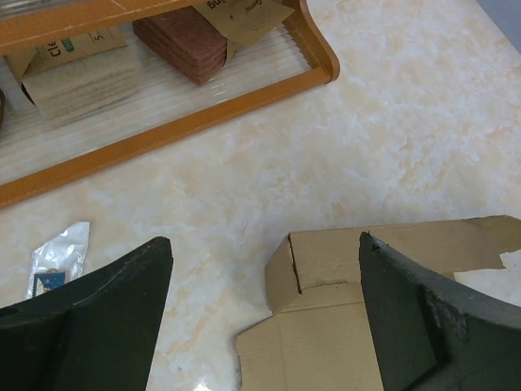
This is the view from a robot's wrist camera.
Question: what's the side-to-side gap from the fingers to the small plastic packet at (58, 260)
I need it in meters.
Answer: 0.192 m left.

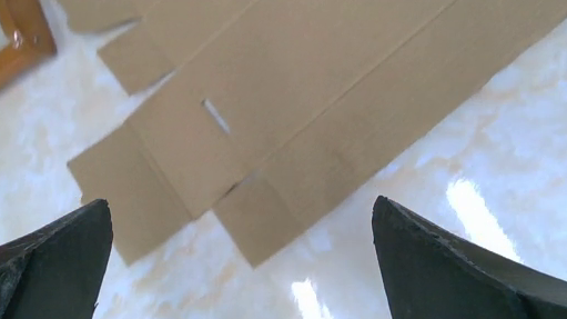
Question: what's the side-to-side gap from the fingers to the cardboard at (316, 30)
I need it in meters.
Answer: 0.044 m right.

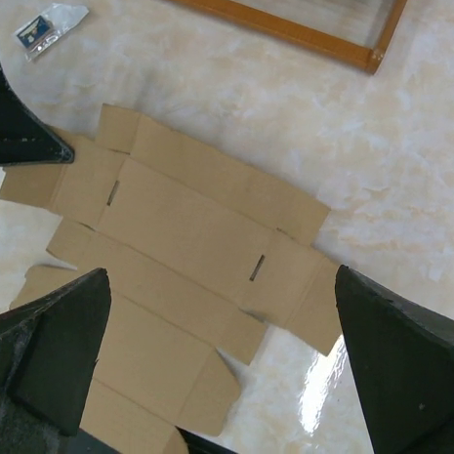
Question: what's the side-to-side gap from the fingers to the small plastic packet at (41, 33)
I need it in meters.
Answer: 0.222 m left.

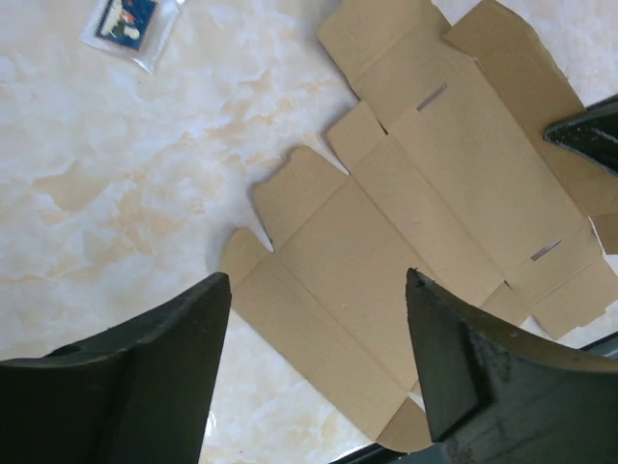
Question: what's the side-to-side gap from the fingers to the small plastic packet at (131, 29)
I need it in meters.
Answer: 0.124 m left.

